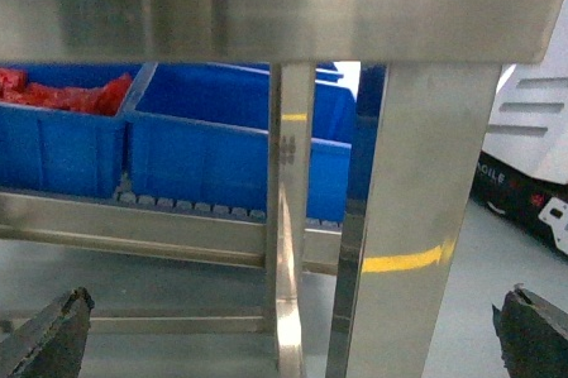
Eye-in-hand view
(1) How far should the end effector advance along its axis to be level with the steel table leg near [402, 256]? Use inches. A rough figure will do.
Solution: approx. 3 inches
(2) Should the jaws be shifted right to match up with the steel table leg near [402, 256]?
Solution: yep
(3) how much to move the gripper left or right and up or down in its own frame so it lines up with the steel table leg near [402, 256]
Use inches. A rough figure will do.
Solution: right 2 inches and down 2 inches
